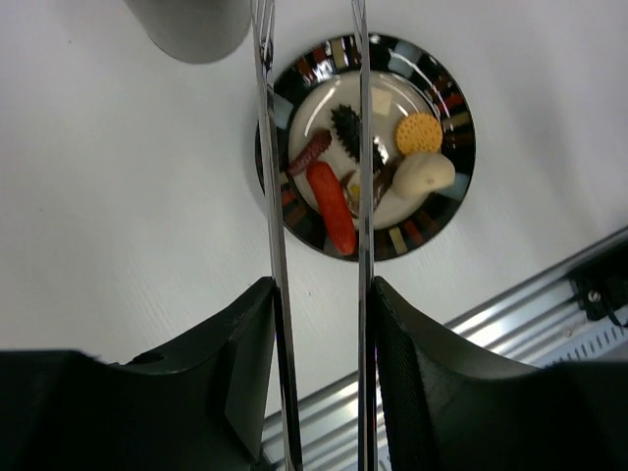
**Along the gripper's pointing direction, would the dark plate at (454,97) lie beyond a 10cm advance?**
Yes.

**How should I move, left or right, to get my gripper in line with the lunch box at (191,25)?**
Looks like left.

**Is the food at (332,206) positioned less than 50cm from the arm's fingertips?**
Yes.

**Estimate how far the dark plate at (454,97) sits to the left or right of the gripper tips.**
Estimate: 13.3cm to the right.

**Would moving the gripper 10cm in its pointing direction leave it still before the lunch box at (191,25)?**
Yes.

